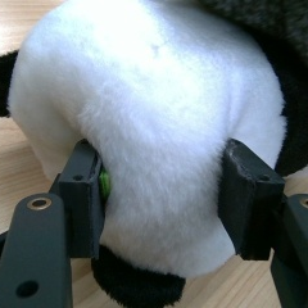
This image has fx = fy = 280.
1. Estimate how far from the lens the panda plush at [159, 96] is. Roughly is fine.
roughly 0.08m
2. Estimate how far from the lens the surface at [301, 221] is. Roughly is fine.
roughly 0.06m
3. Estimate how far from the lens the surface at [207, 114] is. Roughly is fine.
roughly 0.09m
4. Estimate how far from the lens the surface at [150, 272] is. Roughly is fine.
roughly 0.10m
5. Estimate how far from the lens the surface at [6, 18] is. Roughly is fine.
roughly 0.24m
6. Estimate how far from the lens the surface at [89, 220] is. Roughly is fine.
roughly 0.07m
